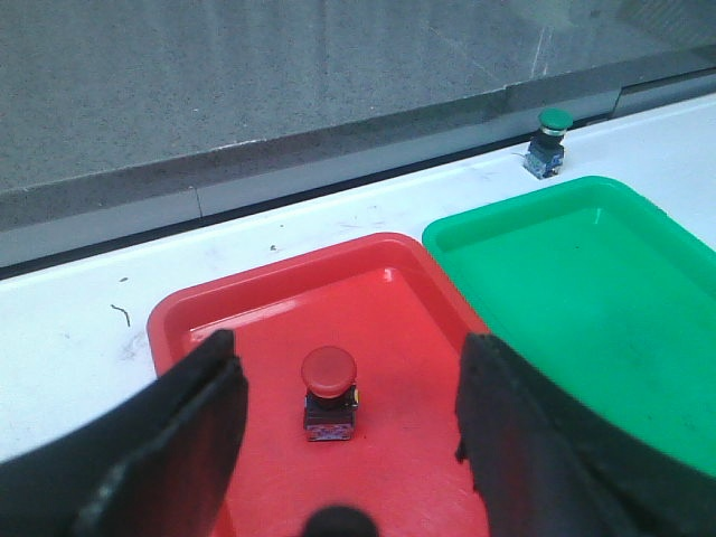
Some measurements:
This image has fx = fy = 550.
Turning the picture a quarter turn counterclockwise, is the green button at 553,118 then below or above the red button at 329,366?
a: above b: below
Answer: a: above
Suppose a lens blur is added that grows stronger with distance from the camera. Which of the red button at 329,366 or the green button at 553,118 would be less blurred?
a: the red button b: the green button
Answer: a: the red button
If the red button at 329,366 and the green button at 553,118 traded places in a tray, with the red button at 329,366 moving to where the green button at 553,118 is, which way in the image would the red button at 329,366 move, right or left?
a: right b: left
Answer: a: right
